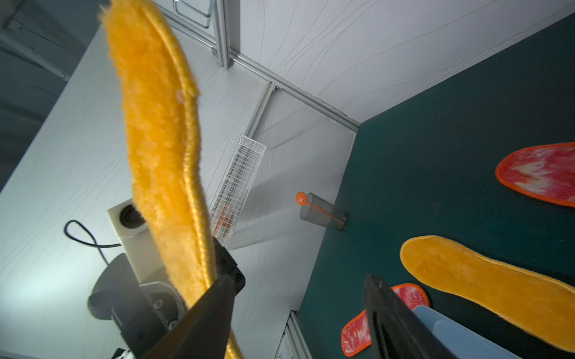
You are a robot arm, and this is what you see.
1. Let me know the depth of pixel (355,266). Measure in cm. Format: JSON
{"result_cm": 50.4}
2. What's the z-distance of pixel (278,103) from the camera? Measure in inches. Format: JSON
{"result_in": 30.3}
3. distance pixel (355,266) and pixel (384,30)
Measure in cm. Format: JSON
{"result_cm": 53.0}
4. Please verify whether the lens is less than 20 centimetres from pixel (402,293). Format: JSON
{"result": false}
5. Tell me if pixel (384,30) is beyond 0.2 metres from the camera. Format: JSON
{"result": true}
